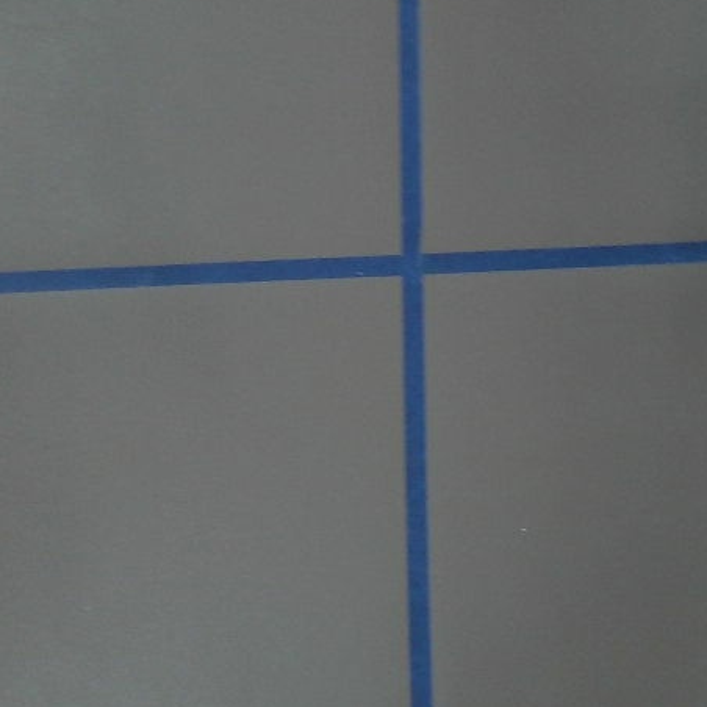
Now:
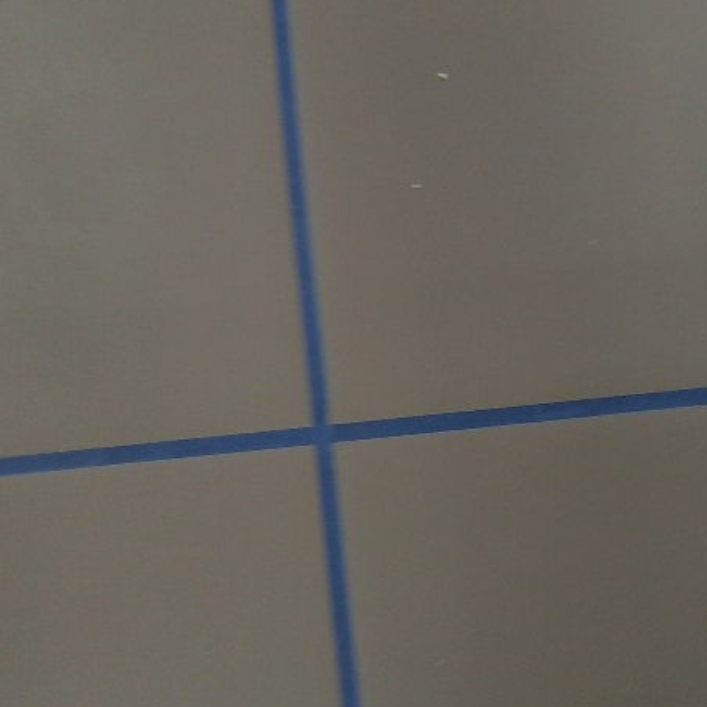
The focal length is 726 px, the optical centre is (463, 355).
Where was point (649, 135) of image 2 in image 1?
out of view
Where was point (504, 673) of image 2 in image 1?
[692, 504]
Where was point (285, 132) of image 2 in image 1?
out of view
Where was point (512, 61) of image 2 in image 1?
out of view
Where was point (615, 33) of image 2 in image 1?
out of view
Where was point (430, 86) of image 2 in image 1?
out of view
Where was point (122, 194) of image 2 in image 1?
out of view
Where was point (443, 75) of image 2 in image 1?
out of view
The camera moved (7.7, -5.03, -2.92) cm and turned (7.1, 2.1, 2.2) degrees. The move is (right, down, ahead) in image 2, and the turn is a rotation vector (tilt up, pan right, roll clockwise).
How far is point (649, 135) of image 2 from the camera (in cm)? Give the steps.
Match in image 1: out of view, so can't triangulate
Estimated depth ≈ 40.4 cm
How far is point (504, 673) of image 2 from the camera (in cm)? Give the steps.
Match in image 1: (692, 504)
Lens distortion: small
Without the rotation = (692, 504) rotated by (-7.1, -2.1, -2.2) degrees = (677, 590)
Disparity in x = 677 − 504 = 173 px
Pixels from centre = 677 − 463 = 214 px
Depth = (focal length × move right − pixels from centre × move ahead) ÷ disparity = (726 × 7.7 − 214 × (-2.92)) ÷ 173 = (5590.2 − (-624.88)) ÷ 173 = 6215.08 ÷ 173 = 35.9 cm
